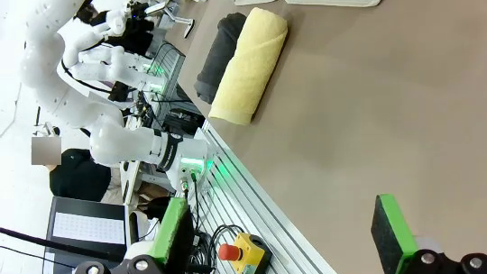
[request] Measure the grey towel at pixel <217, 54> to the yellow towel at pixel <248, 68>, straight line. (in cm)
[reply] Best guess: 16.1 centimeters.
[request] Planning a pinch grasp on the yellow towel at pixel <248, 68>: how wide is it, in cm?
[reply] 8.0 centimeters or so.
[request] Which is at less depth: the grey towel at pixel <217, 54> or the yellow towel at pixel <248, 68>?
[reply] The yellow towel is nearer.
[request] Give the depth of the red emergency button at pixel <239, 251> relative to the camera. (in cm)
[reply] That's 66.1 centimeters.
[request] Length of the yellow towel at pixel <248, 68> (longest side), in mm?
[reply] Somewhere around 210 millimeters.
